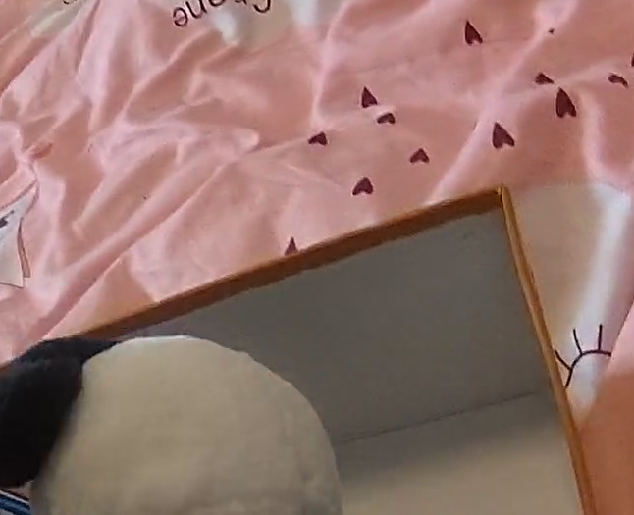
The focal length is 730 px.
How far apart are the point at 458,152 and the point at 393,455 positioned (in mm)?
160

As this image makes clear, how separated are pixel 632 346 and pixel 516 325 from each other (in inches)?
2.15

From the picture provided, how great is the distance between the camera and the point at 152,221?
0.437 metres

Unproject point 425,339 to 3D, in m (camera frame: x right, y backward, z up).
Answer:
(0.040, -0.267, -0.029)

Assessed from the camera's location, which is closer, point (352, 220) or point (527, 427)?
point (527, 427)

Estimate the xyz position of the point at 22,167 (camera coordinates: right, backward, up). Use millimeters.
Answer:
(-243, -582, 82)

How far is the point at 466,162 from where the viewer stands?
13.22 inches

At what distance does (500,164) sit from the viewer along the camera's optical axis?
325 millimetres

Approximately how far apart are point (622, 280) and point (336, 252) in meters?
0.136

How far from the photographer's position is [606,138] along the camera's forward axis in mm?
319

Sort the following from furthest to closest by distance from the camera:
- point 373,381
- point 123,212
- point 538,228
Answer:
point 123,212
point 538,228
point 373,381

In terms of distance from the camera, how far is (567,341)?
11.51 inches

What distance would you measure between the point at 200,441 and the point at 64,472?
2.8 cm

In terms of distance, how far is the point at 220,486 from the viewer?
131mm

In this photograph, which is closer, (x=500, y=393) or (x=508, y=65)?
(x=500, y=393)

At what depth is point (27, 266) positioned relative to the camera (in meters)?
0.485

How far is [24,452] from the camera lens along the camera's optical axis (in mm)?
134

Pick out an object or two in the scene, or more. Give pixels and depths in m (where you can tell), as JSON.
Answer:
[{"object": "pink bed", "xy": [410, 73], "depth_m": 0.435}, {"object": "box", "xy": [546, 356]}, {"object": "ice-cream plush", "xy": [196, 492], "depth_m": 0.129}]
